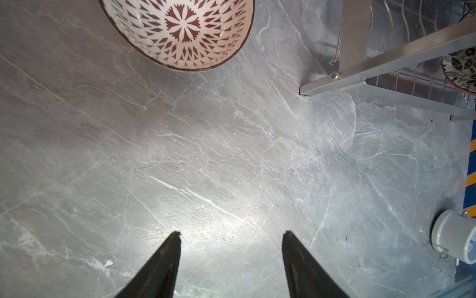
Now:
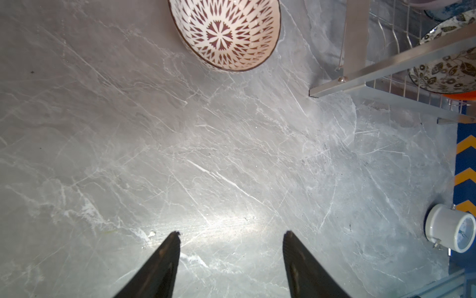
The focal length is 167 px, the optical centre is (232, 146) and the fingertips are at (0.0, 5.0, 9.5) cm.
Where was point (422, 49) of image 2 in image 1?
[439, 37]
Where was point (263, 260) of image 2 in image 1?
[245, 283]
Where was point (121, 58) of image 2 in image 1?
[57, 56]
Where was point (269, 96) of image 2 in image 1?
[250, 97]
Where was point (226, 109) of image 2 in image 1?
[197, 114]
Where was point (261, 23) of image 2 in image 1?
[232, 7]
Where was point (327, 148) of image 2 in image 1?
[321, 154]
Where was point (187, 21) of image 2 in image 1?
[135, 5]
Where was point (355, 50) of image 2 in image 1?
[353, 39]
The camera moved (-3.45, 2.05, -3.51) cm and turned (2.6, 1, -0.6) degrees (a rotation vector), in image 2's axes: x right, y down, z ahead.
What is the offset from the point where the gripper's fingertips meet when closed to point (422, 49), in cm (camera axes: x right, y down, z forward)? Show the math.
Match in image 1: (439, 37)
Lens distortion: small
Corrected for the turn = (439, 37) rotated by (-2.6, -1, 0.6) degrees = (427, 52)
Parallax in x = 427 - 422 = 5 px, too small to triangulate
Depth by eye ~ 14.4 cm
Right of the camera ~ 16.4 cm
Down from the camera ~ -7.8 cm
From the fingertips = (right, down, depth) - fingertips = (16.4, -7.8, 14.4) - (0.0, 5.0, 9.5) = (16.4, -12.8, 4.9) cm
Would the fingertips close on that exact spot? no
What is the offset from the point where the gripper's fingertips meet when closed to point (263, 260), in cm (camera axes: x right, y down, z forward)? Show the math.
Match in image 1: (245, 283)
Lens distortion: small
Corrected for the turn = (245, 283) rotated by (-2.6, -1, 0.6) degrees = (241, 296)
Parallax in y = 296 - 260 = 36 px
Pixels from centre = 296 - 146 = 150 px
Depth = (focal length * move down - pixels from centre * move ahead) / parallax = (167 * 2.05 - 150 * (-3.51)) / 36 = (342.35 - (-526.5)) / 36 = 868.85 / 36 = 24.1 cm
Right of the camera ~ 4.4 cm
Down from the camera ~ 15.4 cm
From the fingertips = (right, down, depth) - fingertips = (4.4, 15.4, 24.1) - (0.0, 5.0, 9.5) = (4.4, 10.4, 14.6) cm
Would the fingertips close on that exact spot? no
